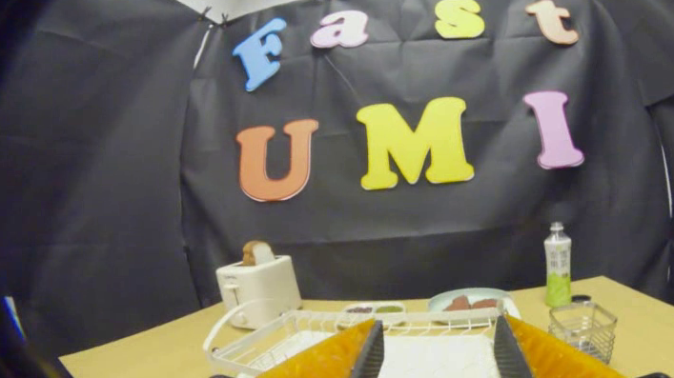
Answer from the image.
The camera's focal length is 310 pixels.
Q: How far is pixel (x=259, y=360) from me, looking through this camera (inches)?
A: 16.0
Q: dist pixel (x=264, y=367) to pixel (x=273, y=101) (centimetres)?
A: 96.3
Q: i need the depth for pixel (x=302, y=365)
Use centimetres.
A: 10.0
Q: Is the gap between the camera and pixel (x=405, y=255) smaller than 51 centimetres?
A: No.
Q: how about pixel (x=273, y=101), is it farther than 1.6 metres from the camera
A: No.
